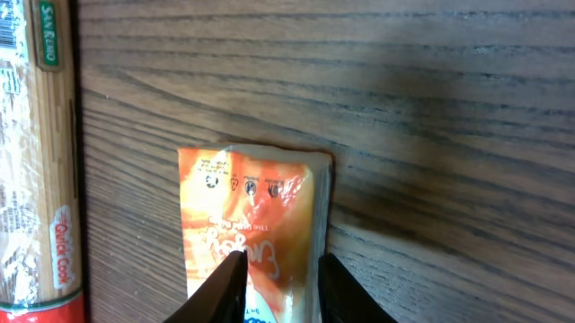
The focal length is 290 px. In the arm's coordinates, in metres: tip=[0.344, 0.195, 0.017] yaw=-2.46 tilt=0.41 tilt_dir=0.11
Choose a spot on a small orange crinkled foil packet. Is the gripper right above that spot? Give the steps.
Small orange crinkled foil packet: pixel (254, 187)
Spot straight below the gripper: (285, 264)
Error right in the picture ~ -0.012 m
Error up in the picture ~ 0.025 m
Picture right, in the arm's axes = (cos(yaw), sin(yaw)) = (cos(-2.46), sin(-2.46)) = (-0.777, -0.630)
Picture up, in the arm's axes = (-sin(yaw), cos(yaw)) = (0.630, -0.777)
Move = error right * picture right + error up * picture up = -0.012 * (-0.777, -0.630) + 0.025 * (0.630, -0.777) = (0.025, -0.012) m
Goal = tip + move = (0.344, 0.195) + (0.025, -0.012) = (0.369, 0.183) m
Length of the move = sqrt(0.025**2 + (-0.012)**2) = 0.028 m
Lined up (within 0.02 m)? 0.028 >= 0.02, so no
